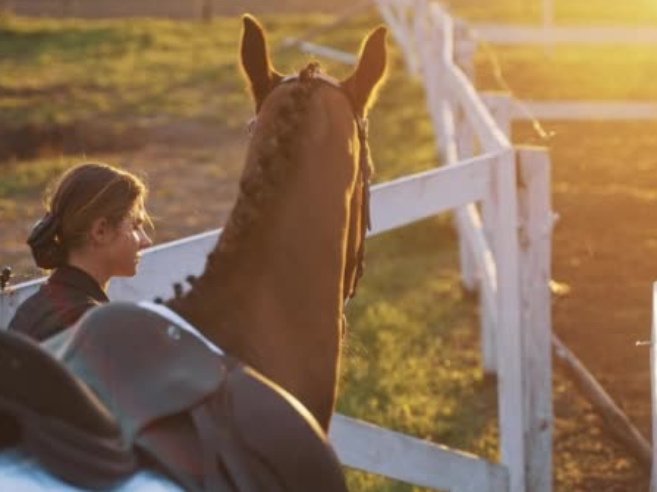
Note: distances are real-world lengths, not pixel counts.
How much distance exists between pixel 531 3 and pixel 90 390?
2151 cm

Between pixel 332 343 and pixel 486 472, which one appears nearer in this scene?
pixel 332 343

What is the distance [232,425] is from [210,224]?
6.75m

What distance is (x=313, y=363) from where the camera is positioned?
260 centimetres

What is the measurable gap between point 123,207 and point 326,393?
2.65 ft

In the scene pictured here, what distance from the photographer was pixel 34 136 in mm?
12212

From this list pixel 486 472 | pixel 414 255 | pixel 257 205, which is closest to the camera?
pixel 257 205

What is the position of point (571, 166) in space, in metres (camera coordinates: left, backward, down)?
(-1.78, -9.75, -0.59)

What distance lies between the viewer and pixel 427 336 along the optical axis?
6615 millimetres

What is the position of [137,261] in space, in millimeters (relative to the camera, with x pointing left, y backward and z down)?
(459, -3170, 37)

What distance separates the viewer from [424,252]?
8305 mm

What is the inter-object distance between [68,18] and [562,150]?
47.5 feet

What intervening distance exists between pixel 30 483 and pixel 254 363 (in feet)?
1.87

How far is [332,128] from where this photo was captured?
8.72ft

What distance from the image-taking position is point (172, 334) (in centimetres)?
230

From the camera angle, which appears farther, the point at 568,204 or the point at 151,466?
the point at 568,204

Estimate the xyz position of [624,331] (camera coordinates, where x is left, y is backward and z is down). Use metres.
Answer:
(-1.39, -6.26, 0.40)

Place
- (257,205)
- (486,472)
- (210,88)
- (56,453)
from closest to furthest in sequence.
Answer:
(56,453), (257,205), (486,472), (210,88)

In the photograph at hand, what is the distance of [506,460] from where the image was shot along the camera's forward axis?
14.5ft

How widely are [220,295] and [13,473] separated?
1.90 feet

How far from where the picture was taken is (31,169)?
10588mm

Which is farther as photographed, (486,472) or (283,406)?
(486,472)

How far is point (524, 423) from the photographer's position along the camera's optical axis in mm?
4415
